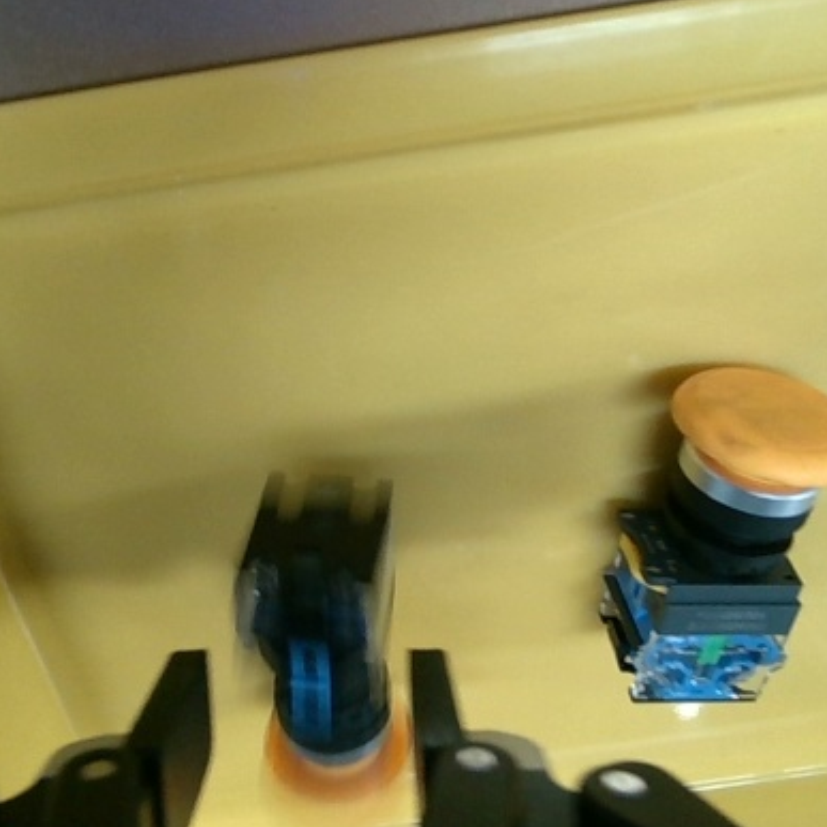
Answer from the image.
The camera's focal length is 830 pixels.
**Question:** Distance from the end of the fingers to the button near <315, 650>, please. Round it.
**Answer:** ~0.01 m

